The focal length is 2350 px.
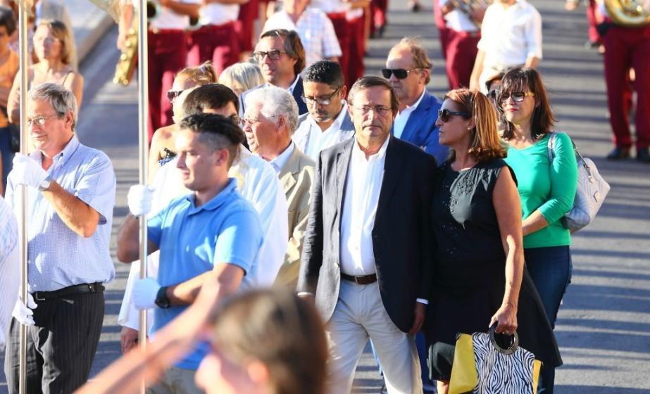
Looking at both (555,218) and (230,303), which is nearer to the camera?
(230,303)

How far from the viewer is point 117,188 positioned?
2237 centimetres

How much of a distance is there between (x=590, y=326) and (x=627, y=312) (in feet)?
1.90

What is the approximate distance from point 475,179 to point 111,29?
2665 centimetres

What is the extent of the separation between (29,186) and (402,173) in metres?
1.74

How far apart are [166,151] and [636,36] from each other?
491 inches

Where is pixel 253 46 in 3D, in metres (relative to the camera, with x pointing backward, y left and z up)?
(-30.06, 0.91, 1.93)

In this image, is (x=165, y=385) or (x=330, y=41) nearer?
(x=165, y=385)

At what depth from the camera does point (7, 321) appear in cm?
965

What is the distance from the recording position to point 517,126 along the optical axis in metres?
12.3

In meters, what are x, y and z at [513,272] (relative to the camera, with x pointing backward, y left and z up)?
(-10.60, -0.85, -0.34)

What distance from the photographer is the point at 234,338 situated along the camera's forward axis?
4773 millimetres

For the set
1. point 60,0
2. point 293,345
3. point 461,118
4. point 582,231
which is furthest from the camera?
point 60,0

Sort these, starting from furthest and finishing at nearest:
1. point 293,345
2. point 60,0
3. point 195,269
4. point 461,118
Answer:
point 60,0 > point 461,118 > point 195,269 > point 293,345

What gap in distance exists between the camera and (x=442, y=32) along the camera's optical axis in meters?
25.4

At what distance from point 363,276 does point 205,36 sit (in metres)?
13.0

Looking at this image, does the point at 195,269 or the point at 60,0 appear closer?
the point at 195,269

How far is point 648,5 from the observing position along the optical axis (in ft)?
75.8

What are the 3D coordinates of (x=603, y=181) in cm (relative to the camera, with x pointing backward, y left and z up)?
(-1256, -149, 8)

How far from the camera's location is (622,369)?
14234mm

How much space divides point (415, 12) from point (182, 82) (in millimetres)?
28445

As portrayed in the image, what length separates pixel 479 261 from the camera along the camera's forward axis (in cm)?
1080

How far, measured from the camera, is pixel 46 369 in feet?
36.2
